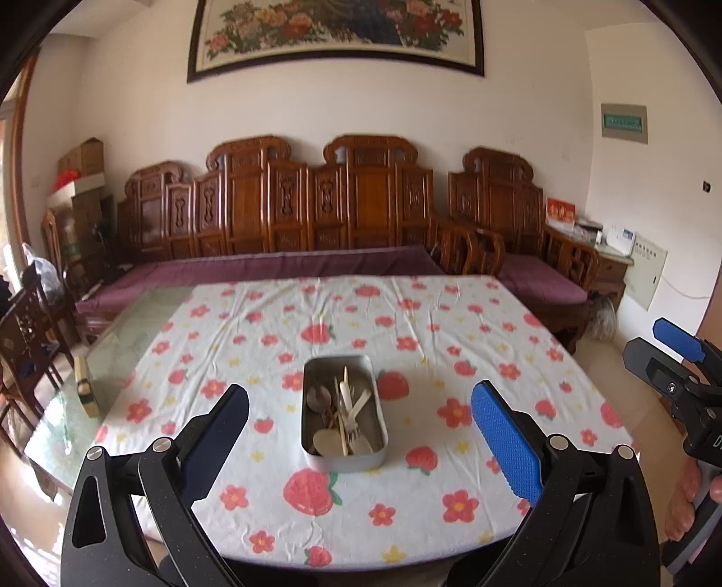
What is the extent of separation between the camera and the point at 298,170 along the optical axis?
4.453 ft

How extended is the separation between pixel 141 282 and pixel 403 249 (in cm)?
147.2

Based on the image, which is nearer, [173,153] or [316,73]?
[316,73]

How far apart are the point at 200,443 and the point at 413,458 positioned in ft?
1.257

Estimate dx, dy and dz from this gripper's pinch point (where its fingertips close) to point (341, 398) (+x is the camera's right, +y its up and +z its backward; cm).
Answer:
(-3.2, -11.8, -32.1)

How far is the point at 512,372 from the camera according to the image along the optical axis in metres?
0.531

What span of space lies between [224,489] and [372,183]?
147.2cm

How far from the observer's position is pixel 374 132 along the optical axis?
4.354 feet

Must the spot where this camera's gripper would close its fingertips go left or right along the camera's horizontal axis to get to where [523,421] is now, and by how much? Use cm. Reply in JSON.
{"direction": "right", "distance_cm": 5.7}

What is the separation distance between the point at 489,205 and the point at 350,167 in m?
0.848

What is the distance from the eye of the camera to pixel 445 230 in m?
1.254

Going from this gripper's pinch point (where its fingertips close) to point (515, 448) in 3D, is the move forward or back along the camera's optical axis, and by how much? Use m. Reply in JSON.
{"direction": "back", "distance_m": 0.058}

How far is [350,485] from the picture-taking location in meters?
0.338

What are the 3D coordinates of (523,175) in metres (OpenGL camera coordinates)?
(1.039, 0.841, -1.400)

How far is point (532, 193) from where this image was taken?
4.722 ft

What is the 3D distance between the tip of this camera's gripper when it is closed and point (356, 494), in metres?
0.297

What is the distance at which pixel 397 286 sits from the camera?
0.868 m

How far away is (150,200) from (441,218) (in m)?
1.783

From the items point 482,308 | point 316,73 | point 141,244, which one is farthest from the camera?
point 141,244

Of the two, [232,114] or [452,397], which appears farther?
[232,114]

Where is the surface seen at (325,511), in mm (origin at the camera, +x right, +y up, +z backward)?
(-47, -275, -300)

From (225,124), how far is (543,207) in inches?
81.08

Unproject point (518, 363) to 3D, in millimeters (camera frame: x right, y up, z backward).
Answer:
(362, -127, -553)

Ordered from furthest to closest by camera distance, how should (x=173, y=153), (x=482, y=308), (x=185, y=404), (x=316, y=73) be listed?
(x=173, y=153) > (x=316, y=73) > (x=482, y=308) > (x=185, y=404)

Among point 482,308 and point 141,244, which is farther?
point 141,244

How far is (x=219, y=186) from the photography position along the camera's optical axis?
134.3cm

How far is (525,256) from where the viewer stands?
147.5 centimetres
